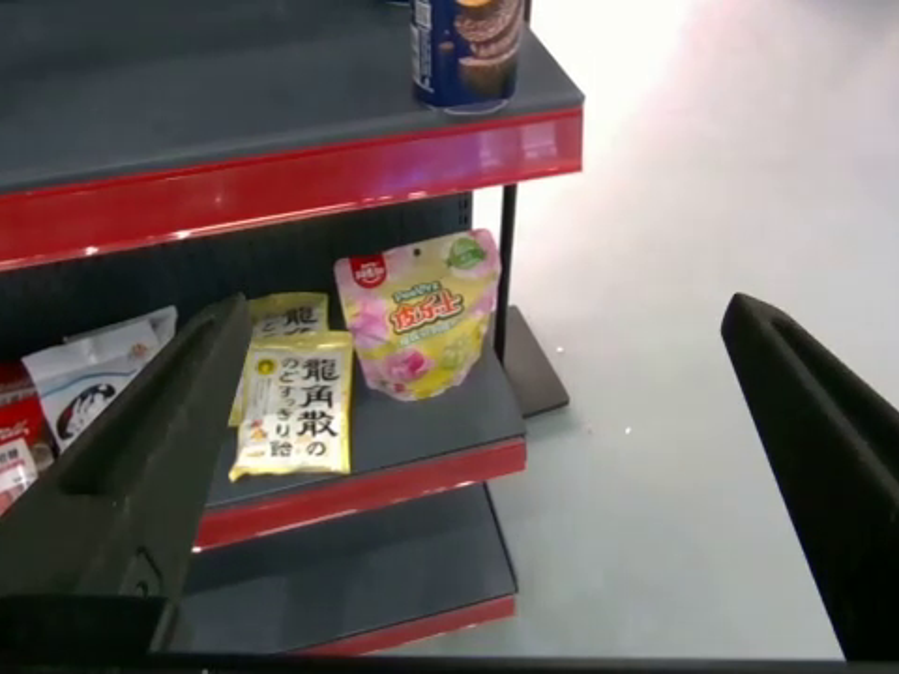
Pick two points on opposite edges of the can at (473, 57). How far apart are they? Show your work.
True size ≈ 6.3 cm
Endpoints: (412, 57), (517, 57)
Size in pixels = 517 − 412 = 105 px
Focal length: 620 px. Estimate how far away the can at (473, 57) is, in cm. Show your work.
Depth = focal length × true size / size in pixels = 620 × 6.3 / 105 = 37.2 cm
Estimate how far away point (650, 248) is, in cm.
171.5
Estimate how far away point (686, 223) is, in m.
1.768
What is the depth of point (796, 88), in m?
2.139
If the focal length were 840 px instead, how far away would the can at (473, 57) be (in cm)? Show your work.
Depth = focal length × true size / size in pixels = 840 × 6.3 / 105 = 50.4 cm
